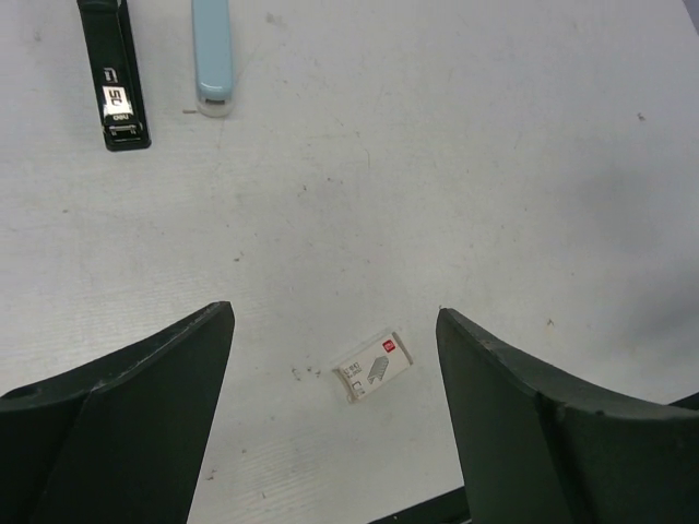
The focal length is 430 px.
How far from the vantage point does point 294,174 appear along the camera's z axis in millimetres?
367

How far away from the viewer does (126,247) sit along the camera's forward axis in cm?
31.2

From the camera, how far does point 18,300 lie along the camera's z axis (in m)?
0.284

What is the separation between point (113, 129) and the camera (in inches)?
12.25

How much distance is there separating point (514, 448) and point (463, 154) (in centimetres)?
38.5

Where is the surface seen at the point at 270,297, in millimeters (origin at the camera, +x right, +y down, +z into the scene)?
(-60, 24, 334)

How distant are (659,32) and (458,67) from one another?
0.349 metres

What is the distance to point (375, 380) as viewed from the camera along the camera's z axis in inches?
12.79

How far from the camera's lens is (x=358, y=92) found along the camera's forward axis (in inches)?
16.07

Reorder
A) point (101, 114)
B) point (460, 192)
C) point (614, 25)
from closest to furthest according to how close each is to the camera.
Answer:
point (101, 114), point (460, 192), point (614, 25)

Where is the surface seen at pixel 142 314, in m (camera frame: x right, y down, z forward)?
(-0.146, 0.034, 0.304)

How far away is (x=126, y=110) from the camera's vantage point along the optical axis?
0.315 meters

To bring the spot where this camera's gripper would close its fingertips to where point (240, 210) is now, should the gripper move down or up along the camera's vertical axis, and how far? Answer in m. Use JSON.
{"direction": "up", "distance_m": 0.063}

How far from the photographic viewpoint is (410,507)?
32.6 cm

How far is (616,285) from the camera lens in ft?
1.451

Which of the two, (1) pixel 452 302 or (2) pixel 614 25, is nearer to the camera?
(1) pixel 452 302

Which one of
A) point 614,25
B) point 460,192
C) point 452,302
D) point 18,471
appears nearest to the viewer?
point 18,471

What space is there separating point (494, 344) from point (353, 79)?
0.365m

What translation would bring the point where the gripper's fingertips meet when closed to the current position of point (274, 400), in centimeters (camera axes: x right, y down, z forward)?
(-4.8, 8.1, 16.6)

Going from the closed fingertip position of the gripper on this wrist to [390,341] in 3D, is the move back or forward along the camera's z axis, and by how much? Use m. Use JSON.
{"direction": "forward", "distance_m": 0.188}

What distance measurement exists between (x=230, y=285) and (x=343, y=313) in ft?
0.299

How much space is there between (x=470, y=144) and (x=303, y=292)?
0.760 feet

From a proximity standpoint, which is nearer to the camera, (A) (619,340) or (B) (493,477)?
(B) (493,477)

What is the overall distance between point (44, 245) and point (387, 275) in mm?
257

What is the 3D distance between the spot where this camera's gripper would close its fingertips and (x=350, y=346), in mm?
199

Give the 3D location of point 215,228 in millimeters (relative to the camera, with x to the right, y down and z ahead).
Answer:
(-103, -30, 335)

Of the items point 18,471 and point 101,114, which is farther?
point 101,114
